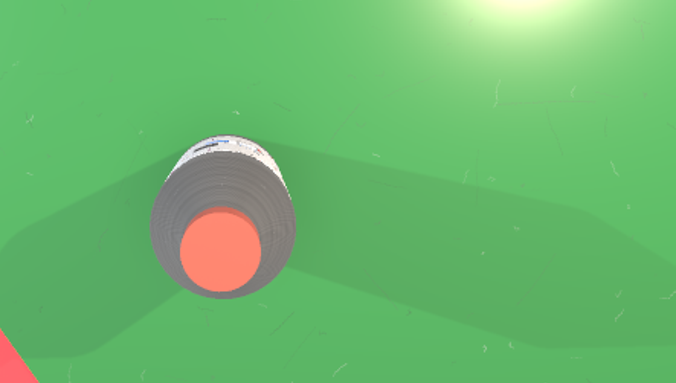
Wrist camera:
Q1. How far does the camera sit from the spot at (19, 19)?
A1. The spot at (19, 19) sits 423 mm from the camera.

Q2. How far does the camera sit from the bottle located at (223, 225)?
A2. The bottle located at (223, 225) sits 297 mm from the camera.

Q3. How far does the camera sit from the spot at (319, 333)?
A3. The spot at (319, 333) sits 470 mm from the camera.

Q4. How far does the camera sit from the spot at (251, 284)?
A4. The spot at (251, 284) sits 340 mm from the camera.

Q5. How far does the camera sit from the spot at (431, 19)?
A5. The spot at (431, 19) sits 451 mm from the camera.

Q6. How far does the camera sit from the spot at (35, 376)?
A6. The spot at (35, 376) sits 454 mm from the camera.

